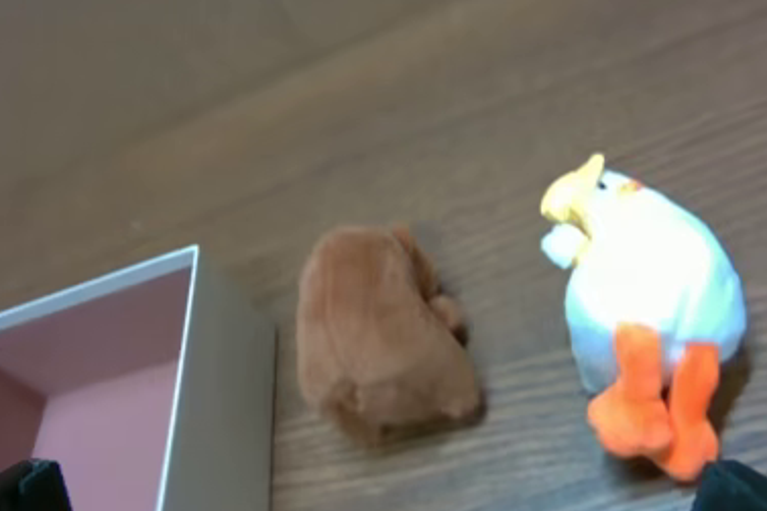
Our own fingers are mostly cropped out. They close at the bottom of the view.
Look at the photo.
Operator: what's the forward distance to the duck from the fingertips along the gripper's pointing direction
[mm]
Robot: 168 mm
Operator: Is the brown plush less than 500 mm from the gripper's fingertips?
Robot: yes
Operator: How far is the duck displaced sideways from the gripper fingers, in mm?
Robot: right: 114 mm
